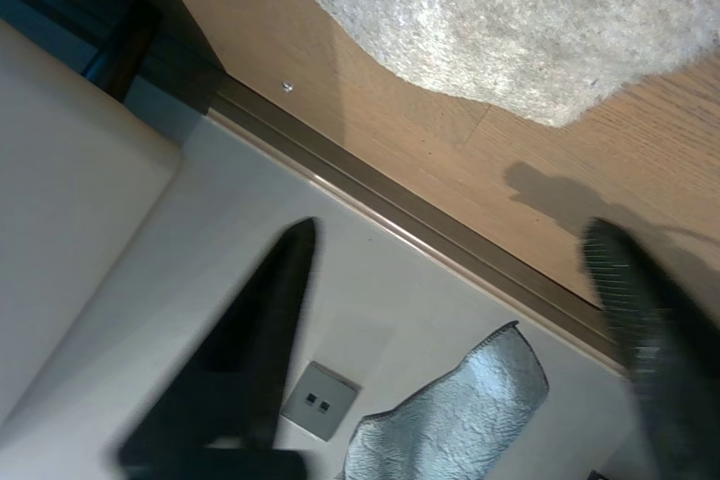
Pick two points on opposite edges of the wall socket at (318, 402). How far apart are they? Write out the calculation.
True size ≈ 8.8 cm
Endpoints: (303, 427), (334, 376)
Apparent size = √((334 − 303)² + (427 − 376)²) = 60 px
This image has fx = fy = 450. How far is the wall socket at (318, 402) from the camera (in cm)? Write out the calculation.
Distance from the camera = focal length × true size ÷ apparent size = 450 × 8.8 ÷ 60 = 66.0 cm
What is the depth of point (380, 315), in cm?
69.6
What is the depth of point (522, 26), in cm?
21.9
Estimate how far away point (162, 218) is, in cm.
67.0
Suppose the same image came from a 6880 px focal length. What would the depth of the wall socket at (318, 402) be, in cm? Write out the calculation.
Distance from the camera = focal length × true size ÷ apparent size = 6880 × 8.8 ÷ 60 = 1009.1 cm
